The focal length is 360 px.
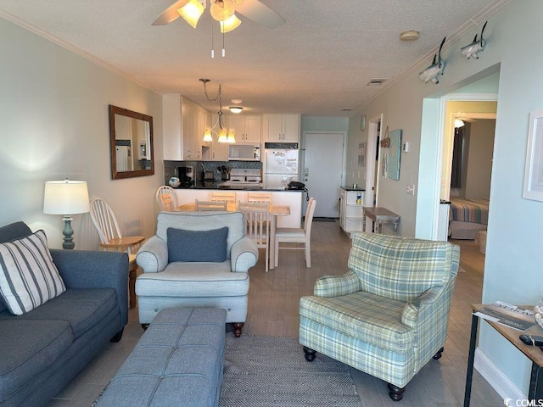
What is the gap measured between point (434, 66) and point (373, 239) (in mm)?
1691

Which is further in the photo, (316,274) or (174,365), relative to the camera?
(316,274)

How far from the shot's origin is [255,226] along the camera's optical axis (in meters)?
4.37

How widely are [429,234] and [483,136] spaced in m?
4.93

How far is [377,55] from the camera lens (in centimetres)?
346

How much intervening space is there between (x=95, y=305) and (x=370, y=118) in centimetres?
516

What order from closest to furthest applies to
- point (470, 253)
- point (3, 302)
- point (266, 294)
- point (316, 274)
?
point (3, 302)
point (266, 294)
point (316, 274)
point (470, 253)

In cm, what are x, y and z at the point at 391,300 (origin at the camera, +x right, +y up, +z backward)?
(80, -65, -236)

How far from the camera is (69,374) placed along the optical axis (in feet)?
6.42

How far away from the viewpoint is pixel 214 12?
5.95ft

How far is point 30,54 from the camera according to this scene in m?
2.91

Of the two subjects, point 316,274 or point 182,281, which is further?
point 316,274

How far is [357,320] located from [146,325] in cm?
162

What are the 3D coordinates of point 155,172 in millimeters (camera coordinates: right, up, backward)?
(-1855, 496, -5695)

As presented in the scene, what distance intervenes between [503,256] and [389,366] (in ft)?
3.21

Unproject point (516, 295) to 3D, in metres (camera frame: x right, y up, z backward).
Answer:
(1.40, -0.53, -2.04)

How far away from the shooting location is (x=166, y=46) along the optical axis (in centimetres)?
329

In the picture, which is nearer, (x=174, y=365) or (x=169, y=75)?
(x=174, y=365)

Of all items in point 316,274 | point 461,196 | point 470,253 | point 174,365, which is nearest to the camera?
point 174,365

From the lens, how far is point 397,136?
4.40m

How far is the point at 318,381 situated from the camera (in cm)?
219

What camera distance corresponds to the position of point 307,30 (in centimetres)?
284

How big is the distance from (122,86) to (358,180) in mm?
4465
